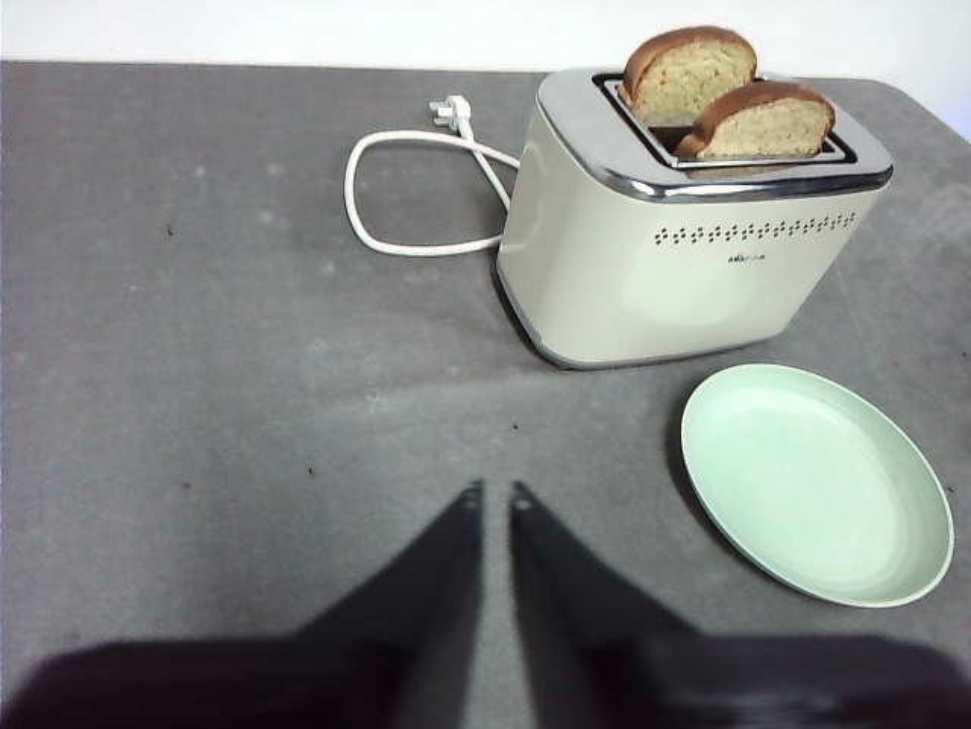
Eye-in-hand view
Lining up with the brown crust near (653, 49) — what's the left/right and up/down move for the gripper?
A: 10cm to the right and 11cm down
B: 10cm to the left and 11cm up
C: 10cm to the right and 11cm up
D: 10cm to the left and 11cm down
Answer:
C: 10cm to the right and 11cm up
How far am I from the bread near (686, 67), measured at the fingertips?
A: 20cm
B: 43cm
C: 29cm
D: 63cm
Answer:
B: 43cm
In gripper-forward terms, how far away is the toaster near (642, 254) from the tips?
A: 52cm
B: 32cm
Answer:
B: 32cm
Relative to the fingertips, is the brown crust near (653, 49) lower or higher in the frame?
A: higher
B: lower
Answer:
A: higher
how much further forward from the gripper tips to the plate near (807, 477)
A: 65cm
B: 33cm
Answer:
B: 33cm
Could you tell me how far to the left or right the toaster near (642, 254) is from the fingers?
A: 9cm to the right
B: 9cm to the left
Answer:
A: 9cm to the right
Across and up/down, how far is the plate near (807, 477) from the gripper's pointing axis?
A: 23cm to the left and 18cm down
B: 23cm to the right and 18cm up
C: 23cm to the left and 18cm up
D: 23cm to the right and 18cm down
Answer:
D: 23cm to the right and 18cm down
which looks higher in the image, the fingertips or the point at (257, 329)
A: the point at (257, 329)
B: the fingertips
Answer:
A: the point at (257, 329)
